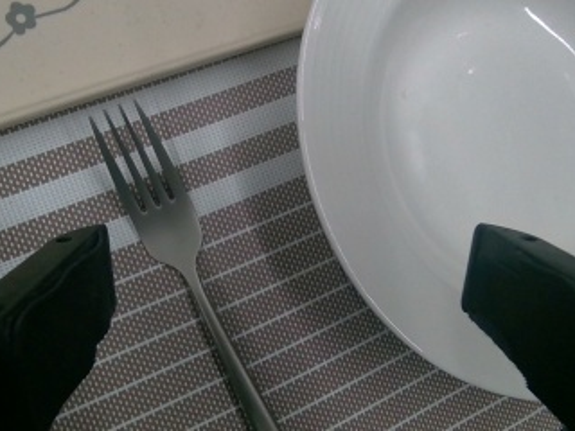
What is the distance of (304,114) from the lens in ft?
0.437

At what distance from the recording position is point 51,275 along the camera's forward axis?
6.6 cm

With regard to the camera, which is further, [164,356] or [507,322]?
[164,356]

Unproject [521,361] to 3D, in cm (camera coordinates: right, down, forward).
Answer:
(4.7, 2.9, 8.2)

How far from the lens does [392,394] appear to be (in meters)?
0.173

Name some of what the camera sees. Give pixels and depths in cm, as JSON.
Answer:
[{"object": "metal fork", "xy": [169, 234], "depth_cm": 15.0}, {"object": "striped placemat", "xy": [8, 193], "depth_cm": 13.7}, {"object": "white plate", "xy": [457, 162], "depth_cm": 18.1}]

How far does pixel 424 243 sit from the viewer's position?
163 millimetres

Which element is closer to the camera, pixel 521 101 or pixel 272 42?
pixel 272 42

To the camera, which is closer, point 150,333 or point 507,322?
point 507,322

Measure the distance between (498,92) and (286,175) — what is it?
106 millimetres

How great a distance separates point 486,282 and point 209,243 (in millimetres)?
100

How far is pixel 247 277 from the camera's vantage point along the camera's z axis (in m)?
0.159

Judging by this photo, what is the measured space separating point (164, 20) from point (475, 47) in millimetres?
138

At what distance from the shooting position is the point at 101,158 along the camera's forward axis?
0.146 meters

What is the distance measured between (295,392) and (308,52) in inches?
5.19

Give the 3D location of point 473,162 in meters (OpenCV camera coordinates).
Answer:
(0.083, -0.024, 0.183)

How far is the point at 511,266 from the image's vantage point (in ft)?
0.273

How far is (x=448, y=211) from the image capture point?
0.178 meters
